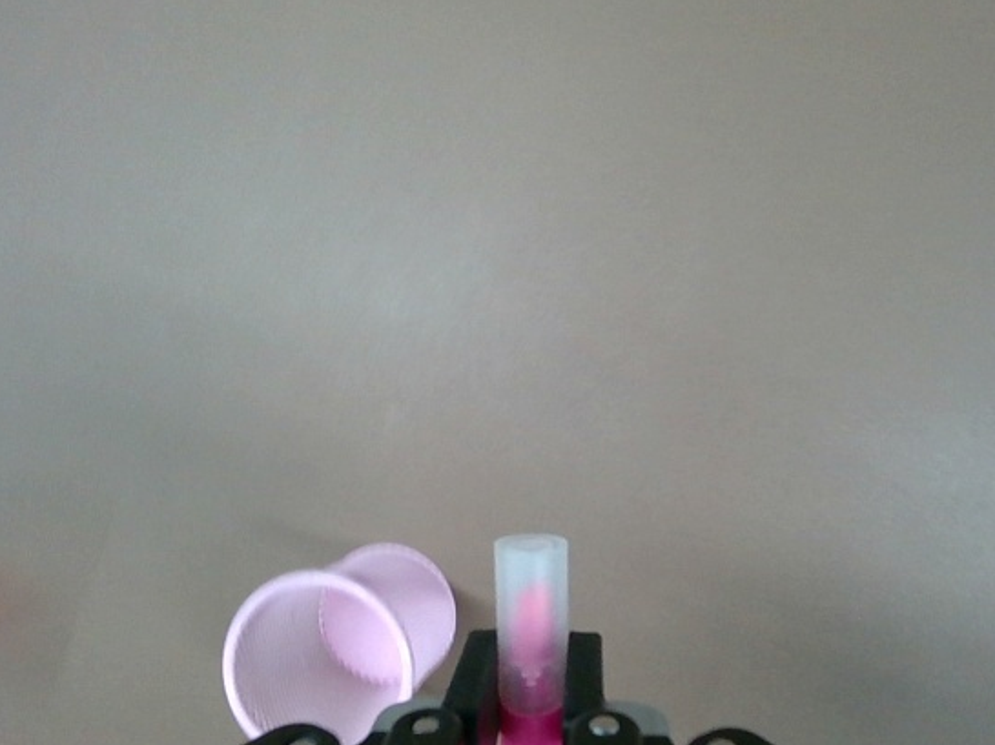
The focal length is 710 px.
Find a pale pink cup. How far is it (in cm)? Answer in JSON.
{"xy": [336, 643], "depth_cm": 41.3}
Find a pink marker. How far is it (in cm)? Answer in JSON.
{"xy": [533, 558], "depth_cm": 15.0}
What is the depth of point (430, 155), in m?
0.410
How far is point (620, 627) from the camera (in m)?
0.409
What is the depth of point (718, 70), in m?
0.398
